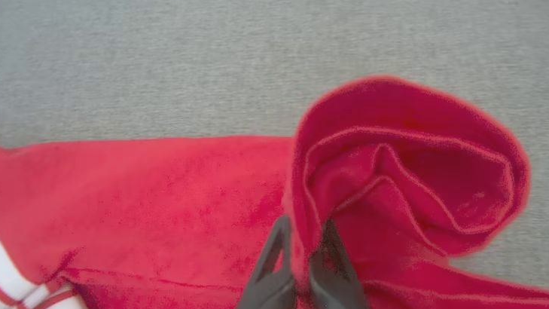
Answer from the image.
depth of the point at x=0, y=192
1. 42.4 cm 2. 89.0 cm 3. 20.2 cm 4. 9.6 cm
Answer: 3.
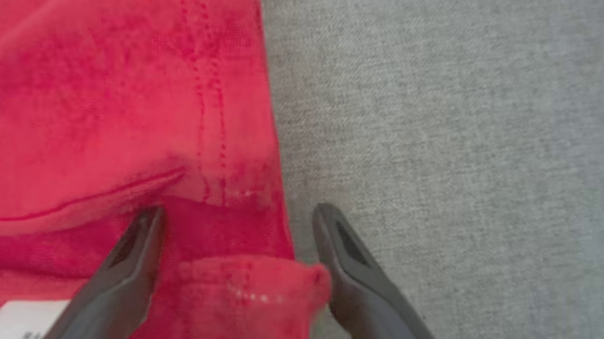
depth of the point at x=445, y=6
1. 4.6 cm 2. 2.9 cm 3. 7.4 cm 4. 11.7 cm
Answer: 4.
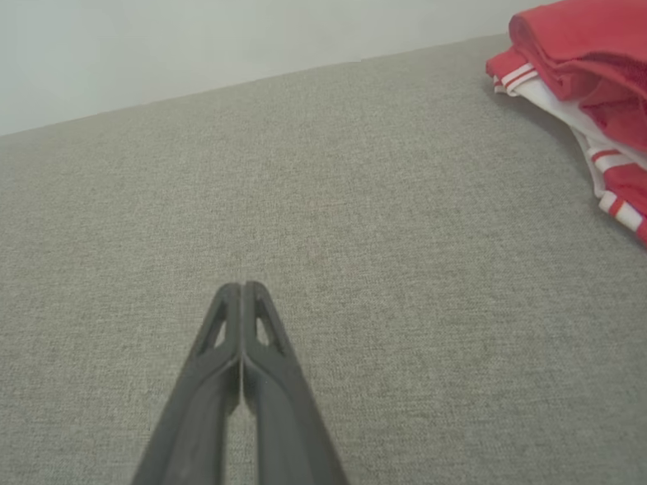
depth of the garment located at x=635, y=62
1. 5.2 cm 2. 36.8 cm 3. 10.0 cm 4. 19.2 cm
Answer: 4.
